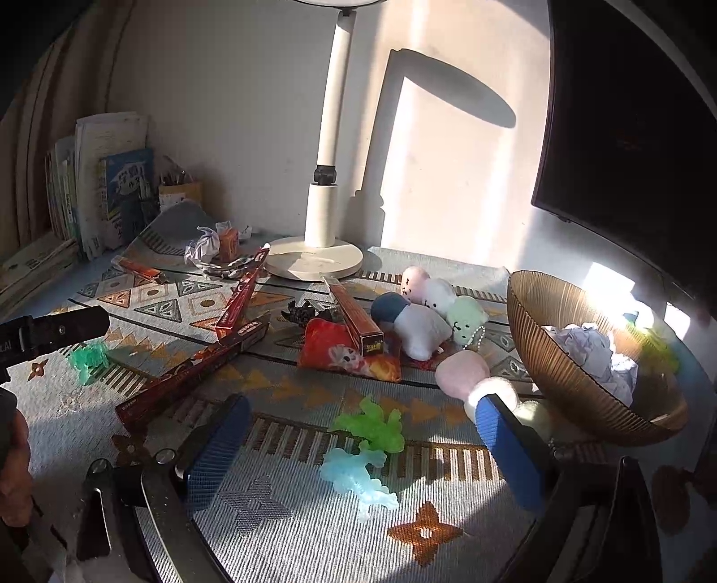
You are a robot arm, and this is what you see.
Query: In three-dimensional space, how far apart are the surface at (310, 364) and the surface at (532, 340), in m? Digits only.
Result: 0.18
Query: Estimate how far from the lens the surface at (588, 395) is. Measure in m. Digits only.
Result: 0.13
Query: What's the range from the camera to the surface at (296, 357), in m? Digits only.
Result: 0.24
